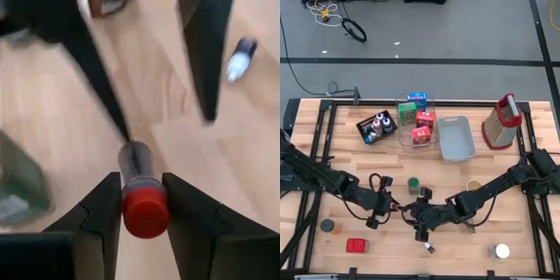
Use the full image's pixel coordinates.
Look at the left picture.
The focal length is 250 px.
Distance, please: fingertips to the small red-capped bottle at [146, 211]. Measure in m. Roughly is fine. Digits only.
0.03
